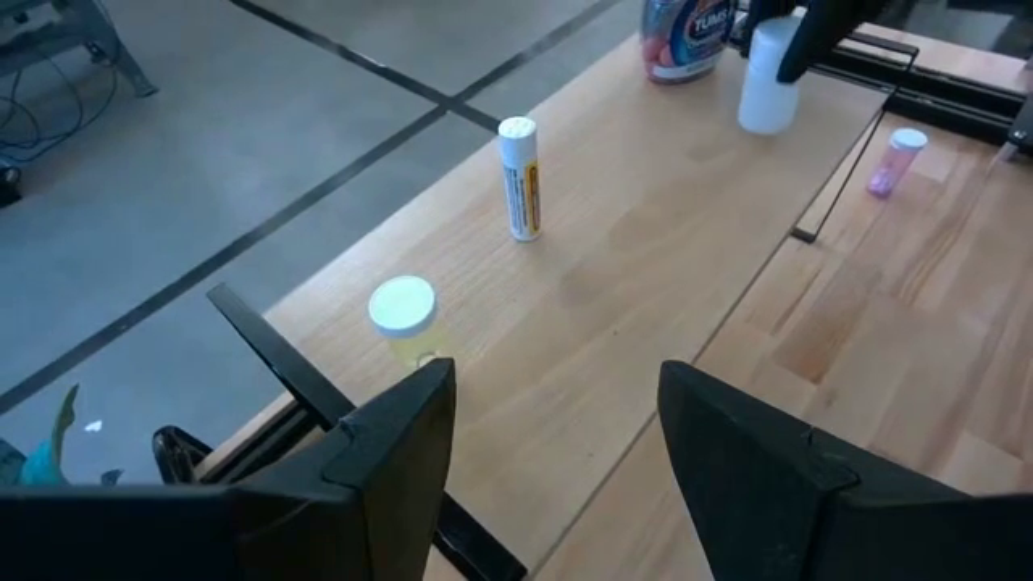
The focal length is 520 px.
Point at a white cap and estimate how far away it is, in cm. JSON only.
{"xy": [404, 307], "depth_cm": 20.6}
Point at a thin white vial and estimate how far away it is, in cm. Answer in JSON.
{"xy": [517, 175], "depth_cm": 26.5}
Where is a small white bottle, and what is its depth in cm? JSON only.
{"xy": [769, 94], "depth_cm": 32.1}
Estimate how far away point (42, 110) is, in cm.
235.7
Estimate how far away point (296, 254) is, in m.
1.678
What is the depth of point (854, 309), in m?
0.431
